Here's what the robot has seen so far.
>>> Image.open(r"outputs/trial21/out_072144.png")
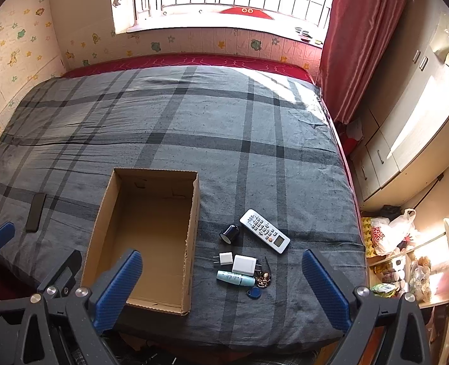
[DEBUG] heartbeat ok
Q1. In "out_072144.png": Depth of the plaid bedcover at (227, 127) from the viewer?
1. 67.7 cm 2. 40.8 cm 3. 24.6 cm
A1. 1

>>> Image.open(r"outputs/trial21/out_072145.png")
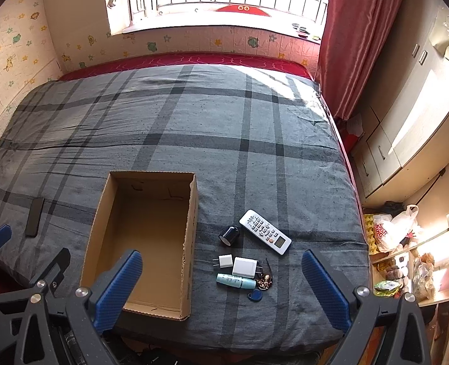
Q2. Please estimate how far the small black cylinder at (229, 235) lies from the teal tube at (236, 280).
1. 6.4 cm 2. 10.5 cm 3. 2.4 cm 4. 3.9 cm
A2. 2

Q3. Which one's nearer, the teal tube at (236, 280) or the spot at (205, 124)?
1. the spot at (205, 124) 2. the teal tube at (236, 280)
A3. 2

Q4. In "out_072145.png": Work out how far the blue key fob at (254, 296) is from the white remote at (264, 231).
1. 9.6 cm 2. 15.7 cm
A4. 2

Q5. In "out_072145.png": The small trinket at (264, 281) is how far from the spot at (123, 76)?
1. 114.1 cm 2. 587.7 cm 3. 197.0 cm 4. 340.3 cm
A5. 1

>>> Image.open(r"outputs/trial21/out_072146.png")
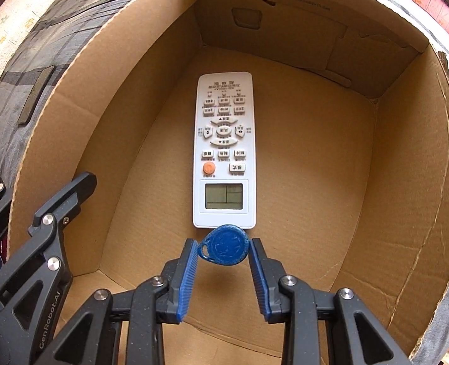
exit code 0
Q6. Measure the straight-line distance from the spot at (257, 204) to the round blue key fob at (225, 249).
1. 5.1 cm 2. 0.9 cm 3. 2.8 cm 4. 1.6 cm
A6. 1

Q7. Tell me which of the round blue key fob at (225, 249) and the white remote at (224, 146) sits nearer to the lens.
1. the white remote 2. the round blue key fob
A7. 2

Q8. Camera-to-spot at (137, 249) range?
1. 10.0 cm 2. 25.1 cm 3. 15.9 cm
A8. 3

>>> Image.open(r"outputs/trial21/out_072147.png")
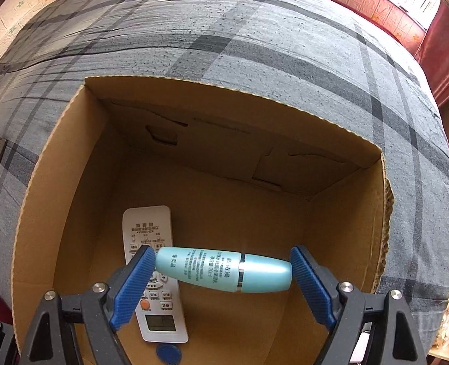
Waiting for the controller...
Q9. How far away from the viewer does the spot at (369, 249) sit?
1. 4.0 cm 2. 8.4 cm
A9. 2

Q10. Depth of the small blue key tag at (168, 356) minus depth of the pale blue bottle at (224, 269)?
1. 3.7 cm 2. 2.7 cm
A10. 2

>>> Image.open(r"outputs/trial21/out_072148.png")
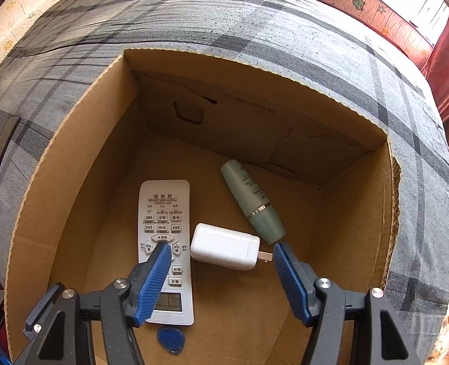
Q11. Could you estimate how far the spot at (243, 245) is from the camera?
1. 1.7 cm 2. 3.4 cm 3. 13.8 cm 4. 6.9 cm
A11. 3

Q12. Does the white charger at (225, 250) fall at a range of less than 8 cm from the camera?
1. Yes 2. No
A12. 2

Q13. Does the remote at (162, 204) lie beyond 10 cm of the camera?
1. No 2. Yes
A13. 2

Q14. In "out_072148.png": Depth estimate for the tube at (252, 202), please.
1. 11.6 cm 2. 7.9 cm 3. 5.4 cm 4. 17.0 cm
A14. 4

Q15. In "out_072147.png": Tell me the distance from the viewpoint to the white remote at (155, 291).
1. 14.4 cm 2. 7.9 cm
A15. 1

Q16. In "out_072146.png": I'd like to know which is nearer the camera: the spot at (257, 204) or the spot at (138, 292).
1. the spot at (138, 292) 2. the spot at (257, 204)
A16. 1

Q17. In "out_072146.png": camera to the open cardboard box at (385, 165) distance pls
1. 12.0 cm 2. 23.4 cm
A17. 1

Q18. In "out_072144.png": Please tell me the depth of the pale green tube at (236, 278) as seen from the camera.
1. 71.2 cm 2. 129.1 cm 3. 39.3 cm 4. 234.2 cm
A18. 3

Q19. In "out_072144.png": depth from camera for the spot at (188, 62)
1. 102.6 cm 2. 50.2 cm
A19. 1

